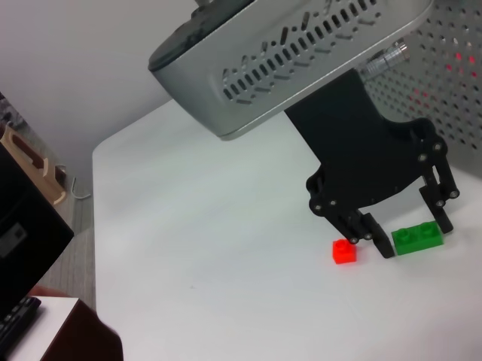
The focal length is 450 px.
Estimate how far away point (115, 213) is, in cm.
55.2
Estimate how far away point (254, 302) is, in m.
0.352
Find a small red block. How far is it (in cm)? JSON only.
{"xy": [344, 251], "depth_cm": 33.5}
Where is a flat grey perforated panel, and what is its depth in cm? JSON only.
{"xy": [452, 72], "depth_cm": 28.8}
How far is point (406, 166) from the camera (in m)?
0.252
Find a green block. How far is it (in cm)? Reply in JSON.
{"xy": [417, 237], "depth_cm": 32.0}
